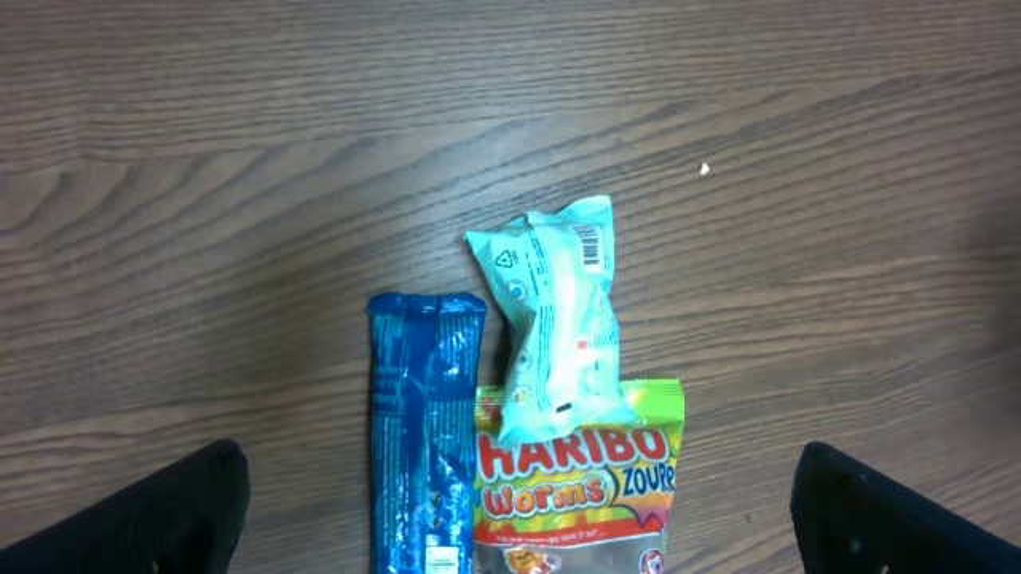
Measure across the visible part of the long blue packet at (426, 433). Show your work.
True span ≈ 5.3 cm
Edges: (372, 433), (474, 433)
Span in pixels = 474 − 372 = 102 px
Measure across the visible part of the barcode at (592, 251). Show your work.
True span ≈ 2.5 cm
Edges: (586, 226), (597, 270)
Span in pixels = √((597 − 586)² + (270 − 226)²) = 45 px
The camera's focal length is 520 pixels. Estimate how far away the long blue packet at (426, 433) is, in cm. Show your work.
Distance = focal length × true span ÷ span in pixels = 520 × 5.3 ÷ 102 = 27.0 cm
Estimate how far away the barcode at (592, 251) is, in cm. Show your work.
Distance = focal length × true span ÷ span in pixels = 520 × 2.5 ÷ 45 = 28.9 cm
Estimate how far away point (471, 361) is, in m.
0.27
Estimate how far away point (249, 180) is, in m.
0.27
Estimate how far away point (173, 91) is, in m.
0.26
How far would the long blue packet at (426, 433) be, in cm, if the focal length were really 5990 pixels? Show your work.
Distance = focal length × true span ÷ span in pixels = 5990 × 5.3 ÷ 102 = 311.2 cm
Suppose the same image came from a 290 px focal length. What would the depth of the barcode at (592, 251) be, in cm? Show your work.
Distance = focal length × true span ÷ span in pixels = 290 × 2.5 ÷ 45 = 16.1 cm
